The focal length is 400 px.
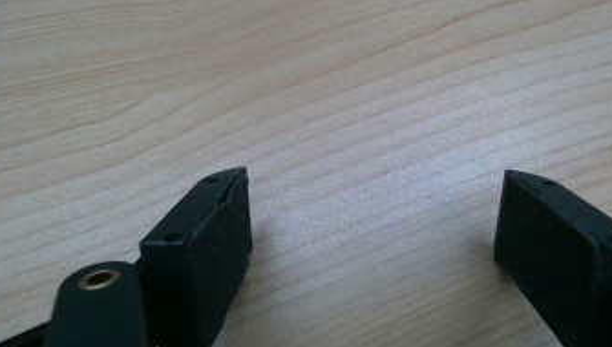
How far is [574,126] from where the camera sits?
12.0 centimetres

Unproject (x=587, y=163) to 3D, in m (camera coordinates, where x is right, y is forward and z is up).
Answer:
(0.085, 0.113, 0.003)

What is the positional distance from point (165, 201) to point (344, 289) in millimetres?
56

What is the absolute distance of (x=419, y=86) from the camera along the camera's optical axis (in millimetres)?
132

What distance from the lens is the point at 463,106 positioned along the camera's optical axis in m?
0.126

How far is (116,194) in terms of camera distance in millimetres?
118

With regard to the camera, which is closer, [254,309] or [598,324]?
[598,324]

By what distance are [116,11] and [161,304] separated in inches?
5.30

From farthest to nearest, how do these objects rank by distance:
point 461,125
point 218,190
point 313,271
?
point 461,125
point 313,271
point 218,190

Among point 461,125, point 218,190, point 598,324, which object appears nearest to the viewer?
point 598,324

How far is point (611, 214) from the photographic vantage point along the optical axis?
10.5 centimetres

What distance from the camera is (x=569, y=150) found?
0.115m

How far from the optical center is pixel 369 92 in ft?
0.432

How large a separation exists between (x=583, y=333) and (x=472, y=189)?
54mm

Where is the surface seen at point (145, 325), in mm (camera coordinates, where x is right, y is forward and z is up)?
(-22, 55, -21)

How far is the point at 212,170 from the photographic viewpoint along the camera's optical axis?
0.120 metres

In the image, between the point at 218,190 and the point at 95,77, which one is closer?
the point at 218,190

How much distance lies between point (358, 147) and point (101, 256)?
7.8 centimetres

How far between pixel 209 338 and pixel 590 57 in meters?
0.152

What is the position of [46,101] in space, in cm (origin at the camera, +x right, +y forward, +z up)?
(-8.6, 13.8, 2.4)

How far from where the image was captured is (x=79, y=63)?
146 millimetres

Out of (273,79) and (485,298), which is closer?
(485,298)
